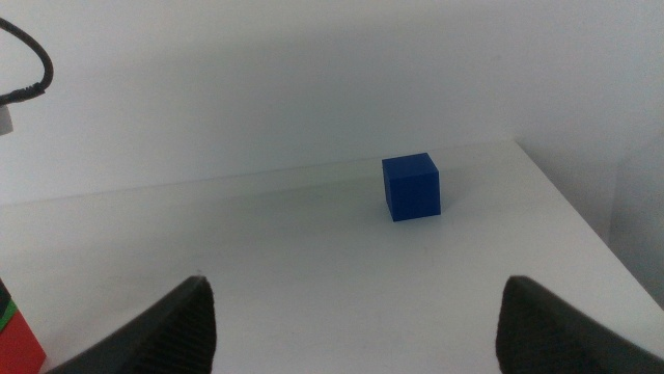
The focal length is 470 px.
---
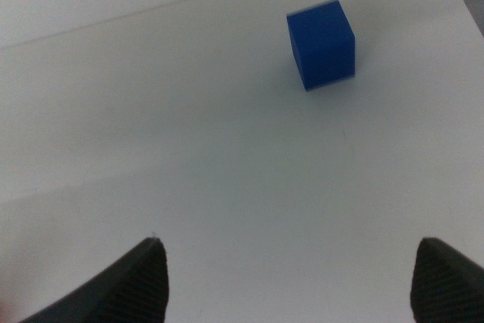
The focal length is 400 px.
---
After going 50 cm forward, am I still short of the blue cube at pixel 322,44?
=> no
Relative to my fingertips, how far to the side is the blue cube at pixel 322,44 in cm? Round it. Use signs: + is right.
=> +4
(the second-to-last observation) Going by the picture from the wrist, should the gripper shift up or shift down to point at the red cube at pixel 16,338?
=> down
